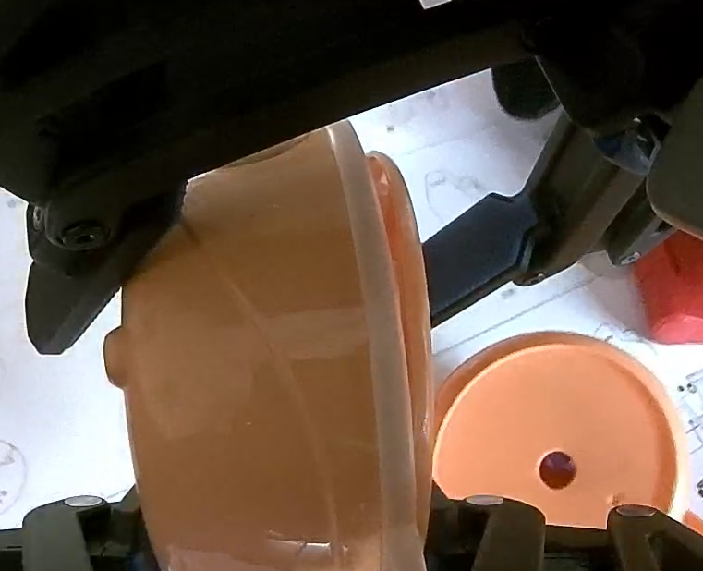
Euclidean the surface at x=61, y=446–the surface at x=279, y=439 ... 18.1 centimeters.
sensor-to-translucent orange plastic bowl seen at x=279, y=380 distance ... 9.0 centimeters.
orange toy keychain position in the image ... Orange toy keychain not visible.
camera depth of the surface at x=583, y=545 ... 9.1 centimeters.
